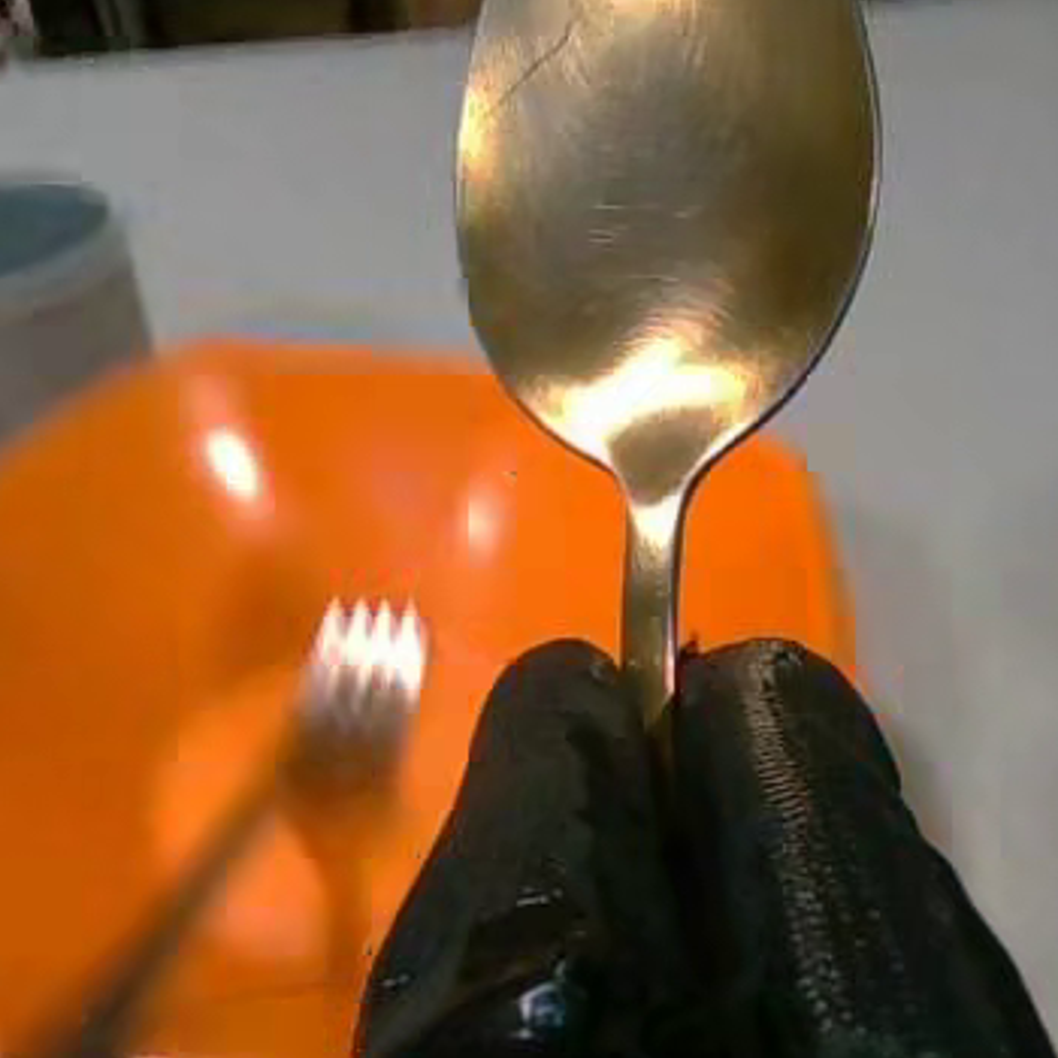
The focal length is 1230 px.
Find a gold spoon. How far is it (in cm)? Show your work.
Location: (657, 179)
Edges: (470, 308), (847, 308)
Span in pixels = 847 - 470 = 377 px
Actual span ≈ 3.8 cm
Distance = focal length × actual span / span in pixels = 1230 × 3.8 / 377 = 12.4 cm
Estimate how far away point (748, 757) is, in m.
0.079
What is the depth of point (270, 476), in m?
0.281
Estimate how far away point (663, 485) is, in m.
0.120
